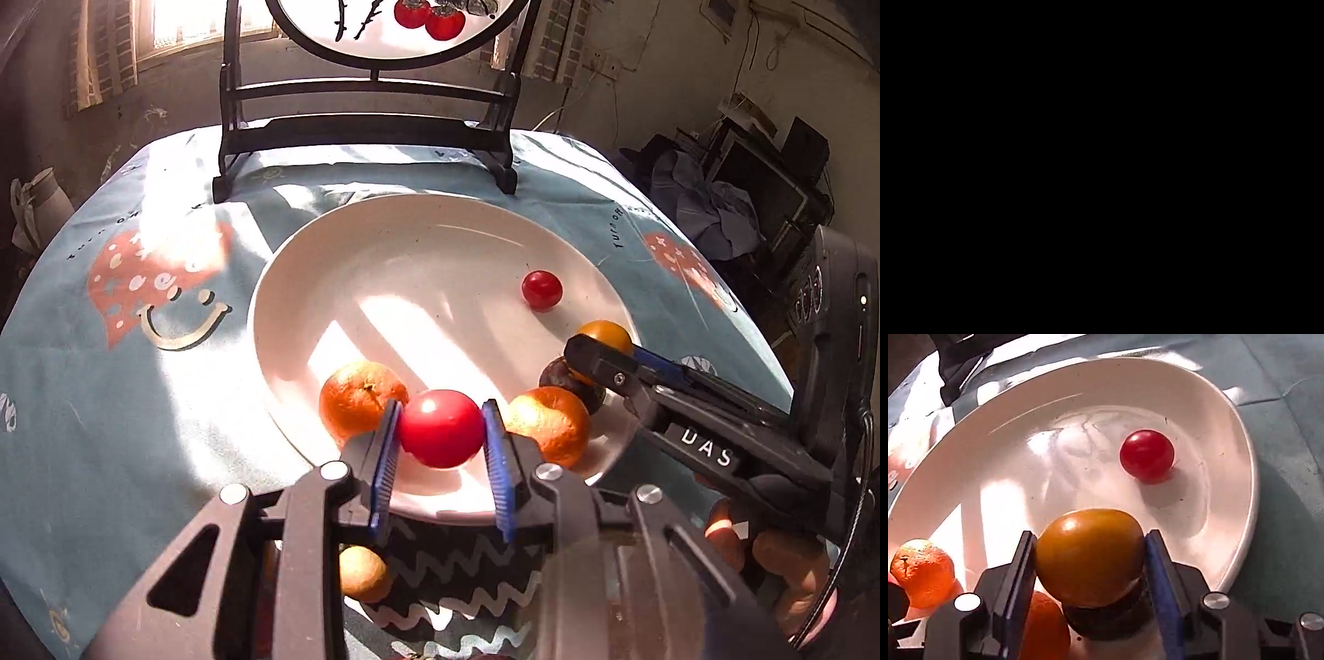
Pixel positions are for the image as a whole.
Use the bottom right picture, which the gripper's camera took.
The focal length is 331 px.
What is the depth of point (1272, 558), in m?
0.133
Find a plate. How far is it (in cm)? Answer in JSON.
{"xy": [1044, 438], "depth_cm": 25.9}
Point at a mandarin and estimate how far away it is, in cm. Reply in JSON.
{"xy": [923, 572], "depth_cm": 16.3}
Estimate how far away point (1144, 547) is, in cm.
11.3
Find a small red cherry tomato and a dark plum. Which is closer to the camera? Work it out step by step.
Small red cherry tomato: pixel (1147, 455), depth ≈ 17.8 cm
Dark plum: pixel (1110, 618), depth ≈ 11.7 cm
Compare the depths: 11.7 < 17.8
Closer: dark plum
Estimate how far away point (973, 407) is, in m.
0.350
